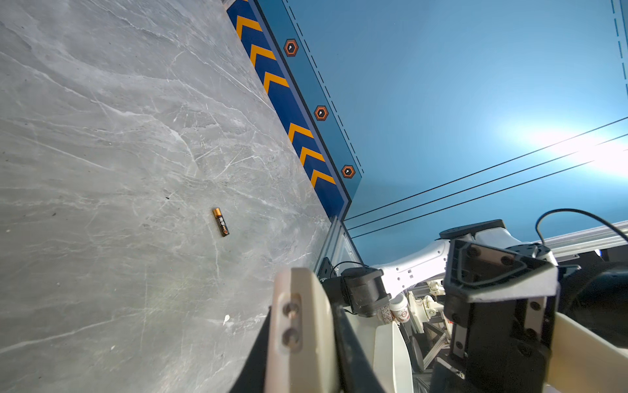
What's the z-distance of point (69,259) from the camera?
Point (69,259) sits about 19.6 cm away.
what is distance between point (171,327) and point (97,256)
10.3 cm
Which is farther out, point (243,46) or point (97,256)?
Point (243,46) is further.
